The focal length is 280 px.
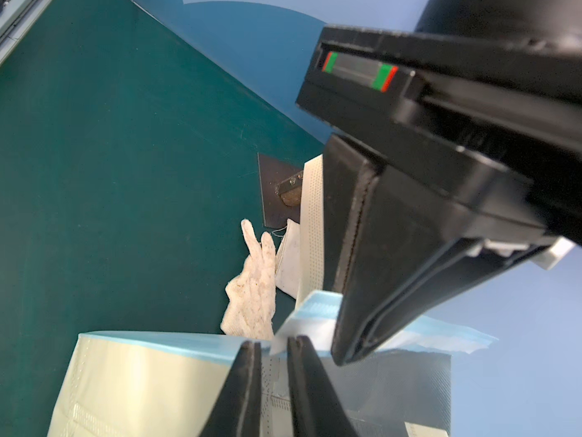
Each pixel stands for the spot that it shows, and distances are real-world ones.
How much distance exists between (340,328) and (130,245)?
0.317m

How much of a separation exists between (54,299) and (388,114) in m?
0.339

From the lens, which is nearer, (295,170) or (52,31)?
(52,31)

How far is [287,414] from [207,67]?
0.548 m

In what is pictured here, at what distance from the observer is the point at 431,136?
0.065m

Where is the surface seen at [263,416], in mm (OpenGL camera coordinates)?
(-31, -195, -307)

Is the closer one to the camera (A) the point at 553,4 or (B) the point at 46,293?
(A) the point at 553,4

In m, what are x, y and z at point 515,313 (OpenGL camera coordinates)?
(0.373, -0.147, -0.508)

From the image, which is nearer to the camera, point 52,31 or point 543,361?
point 52,31

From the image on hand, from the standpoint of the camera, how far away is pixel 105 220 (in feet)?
1.044

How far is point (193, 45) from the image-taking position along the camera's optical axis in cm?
55.3

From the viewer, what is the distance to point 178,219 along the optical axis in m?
0.390

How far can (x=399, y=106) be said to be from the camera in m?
0.071

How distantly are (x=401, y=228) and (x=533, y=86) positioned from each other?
0.036 meters

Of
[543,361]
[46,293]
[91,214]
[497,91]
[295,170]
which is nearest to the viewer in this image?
[497,91]

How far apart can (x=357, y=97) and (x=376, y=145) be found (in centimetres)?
1.5

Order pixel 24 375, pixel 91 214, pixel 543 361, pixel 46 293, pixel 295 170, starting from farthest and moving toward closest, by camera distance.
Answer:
pixel 295 170, pixel 543 361, pixel 91 214, pixel 46 293, pixel 24 375

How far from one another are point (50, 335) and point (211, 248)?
20.5 centimetres

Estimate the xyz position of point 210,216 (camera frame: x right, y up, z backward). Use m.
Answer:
(-0.128, 0.004, -0.431)

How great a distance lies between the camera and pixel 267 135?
60.5cm

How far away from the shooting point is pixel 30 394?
9.35 inches

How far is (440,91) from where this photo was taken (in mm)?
68

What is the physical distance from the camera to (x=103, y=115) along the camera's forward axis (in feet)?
1.151
